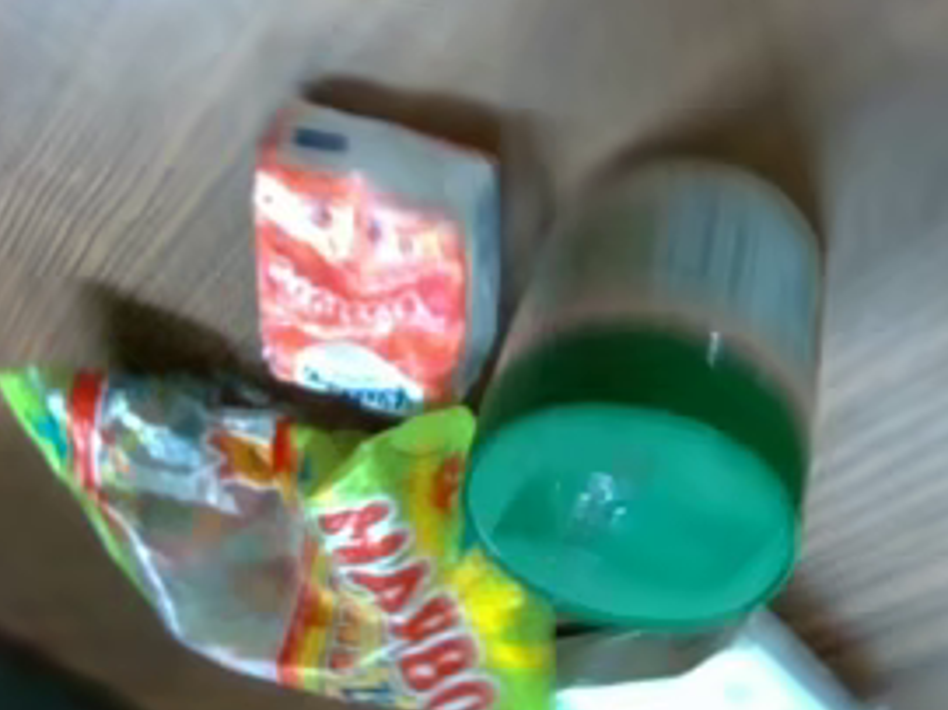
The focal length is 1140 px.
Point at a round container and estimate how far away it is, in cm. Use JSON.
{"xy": [645, 417], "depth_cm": 19.6}
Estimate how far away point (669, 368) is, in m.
0.202
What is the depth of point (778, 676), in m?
0.341
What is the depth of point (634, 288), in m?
0.216
